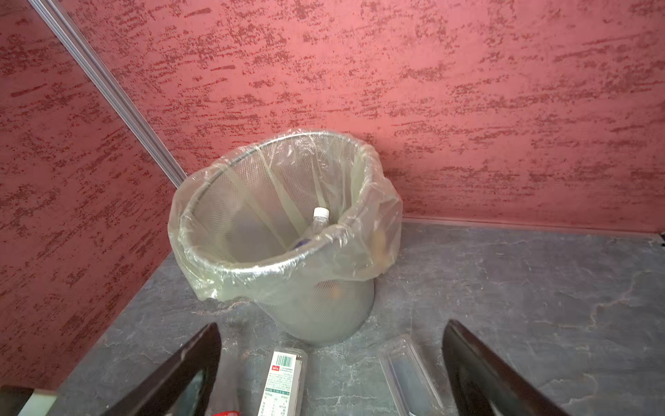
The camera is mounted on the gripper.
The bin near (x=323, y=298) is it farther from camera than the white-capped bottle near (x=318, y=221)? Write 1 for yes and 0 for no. 0
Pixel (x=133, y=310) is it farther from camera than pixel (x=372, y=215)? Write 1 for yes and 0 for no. 1
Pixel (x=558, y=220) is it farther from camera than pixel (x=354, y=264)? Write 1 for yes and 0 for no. 1
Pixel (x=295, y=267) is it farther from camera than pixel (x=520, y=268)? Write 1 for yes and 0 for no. 0
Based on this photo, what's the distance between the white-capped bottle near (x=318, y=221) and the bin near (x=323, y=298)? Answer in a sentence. The estimated distance from the bin near (x=323, y=298) to the white-capped bottle near (x=318, y=221) is 19 centimeters.
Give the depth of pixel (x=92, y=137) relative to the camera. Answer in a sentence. The camera depth at pixel (x=92, y=137) is 58 centimeters.
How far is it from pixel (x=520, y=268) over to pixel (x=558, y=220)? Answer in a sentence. As the crow flies, pixel (x=520, y=268) to pixel (x=558, y=220) is 15 centimeters.
